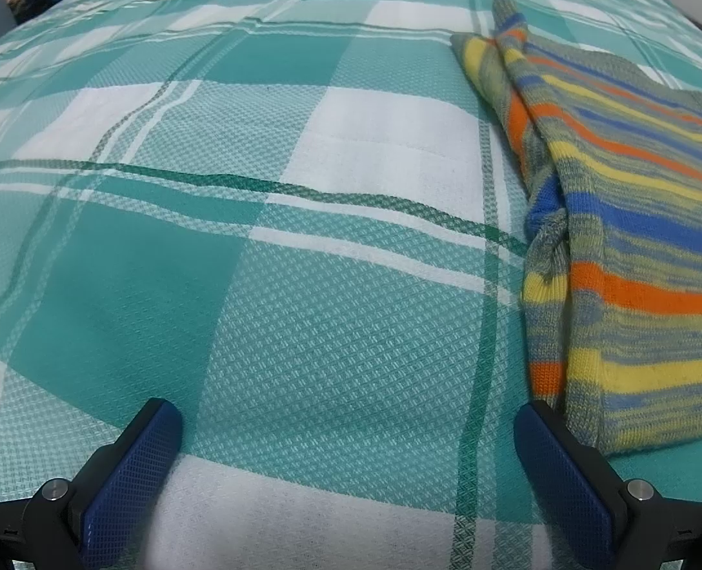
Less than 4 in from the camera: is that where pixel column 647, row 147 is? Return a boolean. false
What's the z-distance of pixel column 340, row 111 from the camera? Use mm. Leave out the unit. 161
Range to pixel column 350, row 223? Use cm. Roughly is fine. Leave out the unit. 12
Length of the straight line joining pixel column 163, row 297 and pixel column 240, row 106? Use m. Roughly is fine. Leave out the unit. 0.11
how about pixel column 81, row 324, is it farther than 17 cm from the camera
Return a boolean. false
